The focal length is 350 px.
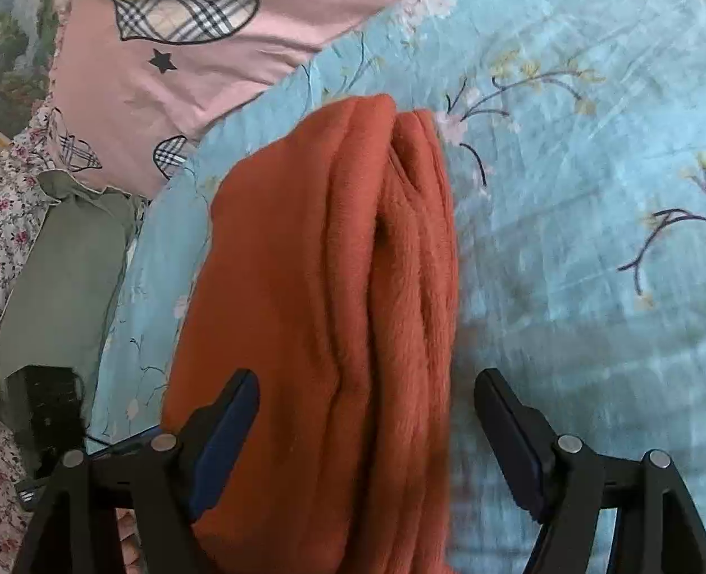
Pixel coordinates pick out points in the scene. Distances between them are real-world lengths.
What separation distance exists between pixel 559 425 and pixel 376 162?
117mm

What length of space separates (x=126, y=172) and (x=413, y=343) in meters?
0.697

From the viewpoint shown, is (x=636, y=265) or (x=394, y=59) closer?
(x=636, y=265)

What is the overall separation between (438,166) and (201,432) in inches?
5.46

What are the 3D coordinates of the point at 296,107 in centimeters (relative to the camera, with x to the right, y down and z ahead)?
(-5.8, -18.0, 31.2)

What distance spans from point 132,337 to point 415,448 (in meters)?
0.513

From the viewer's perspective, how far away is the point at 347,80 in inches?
10.49

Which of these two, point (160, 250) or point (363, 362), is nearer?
point (363, 362)

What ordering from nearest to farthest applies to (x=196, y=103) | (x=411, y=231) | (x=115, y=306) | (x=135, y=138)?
(x=411, y=231) → (x=196, y=103) → (x=135, y=138) → (x=115, y=306)

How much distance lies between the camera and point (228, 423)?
0.085 metres

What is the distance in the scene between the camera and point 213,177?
404 mm

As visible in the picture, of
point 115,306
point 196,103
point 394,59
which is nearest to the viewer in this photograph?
point 394,59

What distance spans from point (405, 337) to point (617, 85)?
0.477ft

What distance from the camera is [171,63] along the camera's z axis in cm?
32.3

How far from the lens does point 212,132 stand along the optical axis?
0.425 m

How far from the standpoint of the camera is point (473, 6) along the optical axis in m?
0.181

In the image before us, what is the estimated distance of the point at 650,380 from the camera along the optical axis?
0.239ft

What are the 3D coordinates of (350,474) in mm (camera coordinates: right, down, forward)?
(-1, 61, 102)

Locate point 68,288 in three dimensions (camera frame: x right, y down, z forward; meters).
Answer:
(-0.602, 0.004, 0.548)

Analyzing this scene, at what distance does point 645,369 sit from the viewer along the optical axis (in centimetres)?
7.6

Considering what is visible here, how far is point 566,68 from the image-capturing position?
12.0 cm

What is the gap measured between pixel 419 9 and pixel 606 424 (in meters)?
0.305

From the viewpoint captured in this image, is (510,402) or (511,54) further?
(511,54)
